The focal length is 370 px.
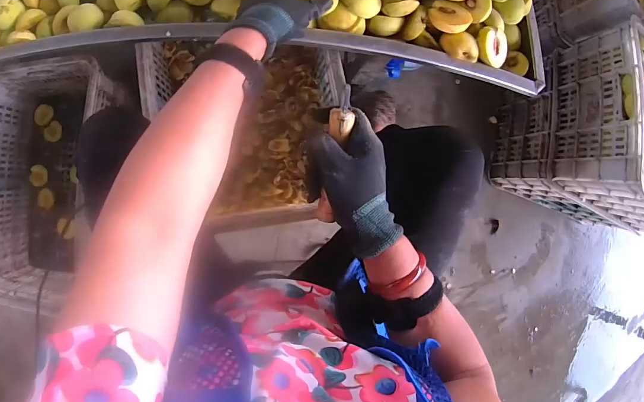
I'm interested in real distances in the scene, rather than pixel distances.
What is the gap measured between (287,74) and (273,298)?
537 millimetres

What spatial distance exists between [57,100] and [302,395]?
971 millimetres

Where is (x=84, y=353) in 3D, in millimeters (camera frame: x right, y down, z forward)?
(-131, 84, 158)

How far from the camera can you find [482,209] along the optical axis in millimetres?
952

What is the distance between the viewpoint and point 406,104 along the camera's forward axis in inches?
35.80

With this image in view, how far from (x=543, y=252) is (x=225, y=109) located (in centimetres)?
106.6

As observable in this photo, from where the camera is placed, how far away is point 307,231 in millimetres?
925

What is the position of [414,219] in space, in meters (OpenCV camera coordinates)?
(0.128, 0.024, 0.494)

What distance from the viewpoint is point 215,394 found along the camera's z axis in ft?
0.694

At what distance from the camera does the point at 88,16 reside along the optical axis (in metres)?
0.393

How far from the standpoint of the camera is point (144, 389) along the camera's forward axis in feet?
0.561

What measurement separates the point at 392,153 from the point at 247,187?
34.5 cm

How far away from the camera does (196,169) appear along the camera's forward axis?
0.289 metres

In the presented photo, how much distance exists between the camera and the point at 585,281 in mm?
994

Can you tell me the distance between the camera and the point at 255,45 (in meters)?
0.321

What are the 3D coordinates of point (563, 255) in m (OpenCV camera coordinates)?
(0.797, 0.149, 0.990)
